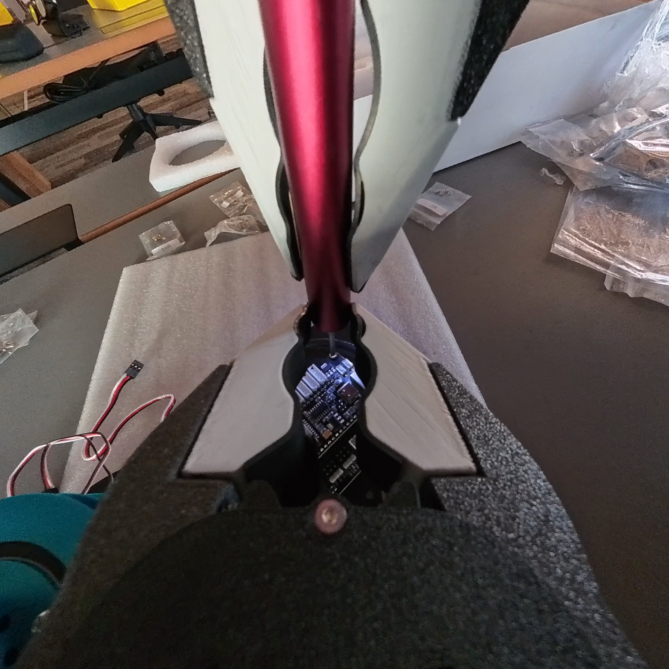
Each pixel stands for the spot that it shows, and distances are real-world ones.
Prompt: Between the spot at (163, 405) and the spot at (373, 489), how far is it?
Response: about 0.158 m

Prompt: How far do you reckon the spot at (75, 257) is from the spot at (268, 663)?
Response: about 0.424 m

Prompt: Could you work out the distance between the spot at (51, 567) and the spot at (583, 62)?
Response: about 0.490 m

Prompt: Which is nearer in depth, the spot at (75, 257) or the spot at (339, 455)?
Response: the spot at (339, 455)

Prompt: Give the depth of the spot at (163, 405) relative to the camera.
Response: about 0.204 m

